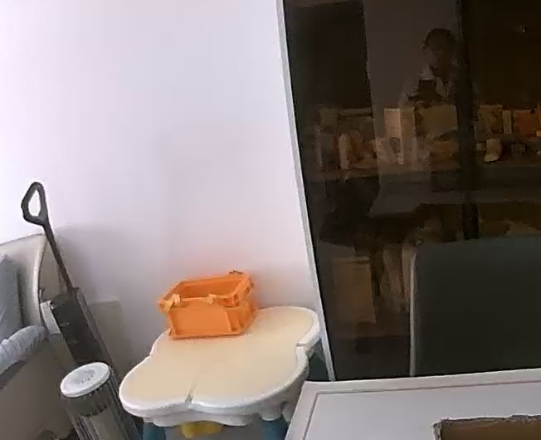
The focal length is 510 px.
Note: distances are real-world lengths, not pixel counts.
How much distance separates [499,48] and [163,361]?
1.34 meters

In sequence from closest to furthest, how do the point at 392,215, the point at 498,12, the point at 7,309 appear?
the point at 498,12 < the point at 392,215 < the point at 7,309

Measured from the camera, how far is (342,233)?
141.8cm

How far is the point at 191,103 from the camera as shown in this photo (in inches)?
69.63

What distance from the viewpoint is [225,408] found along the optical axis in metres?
1.29

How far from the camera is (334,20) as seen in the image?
4.063 feet

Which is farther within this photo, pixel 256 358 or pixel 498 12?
pixel 256 358

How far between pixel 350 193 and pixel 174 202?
0.76m

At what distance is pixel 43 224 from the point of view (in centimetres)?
174.7

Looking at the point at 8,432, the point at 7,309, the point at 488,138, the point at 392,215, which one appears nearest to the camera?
the point at 488,138

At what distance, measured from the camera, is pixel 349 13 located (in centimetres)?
122.4

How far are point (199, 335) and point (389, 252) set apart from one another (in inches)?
27.80

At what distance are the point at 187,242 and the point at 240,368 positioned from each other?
0.60m

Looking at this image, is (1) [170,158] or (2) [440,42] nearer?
(2) [440,42]

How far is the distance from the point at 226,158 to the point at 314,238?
1.832 feet

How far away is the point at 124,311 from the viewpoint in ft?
6.72

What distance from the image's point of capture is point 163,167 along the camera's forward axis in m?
1.85

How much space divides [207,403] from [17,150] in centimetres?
143.5

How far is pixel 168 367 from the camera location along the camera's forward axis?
1.55m

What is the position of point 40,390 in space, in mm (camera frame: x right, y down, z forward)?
(-977, 607, 1861)

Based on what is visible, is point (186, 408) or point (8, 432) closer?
point (186, 408)

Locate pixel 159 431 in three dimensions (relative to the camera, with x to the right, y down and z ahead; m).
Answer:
(-0.367, 0.614, 1.452)

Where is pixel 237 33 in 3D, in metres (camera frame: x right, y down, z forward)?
(-0.142, -0.634, 1.668)
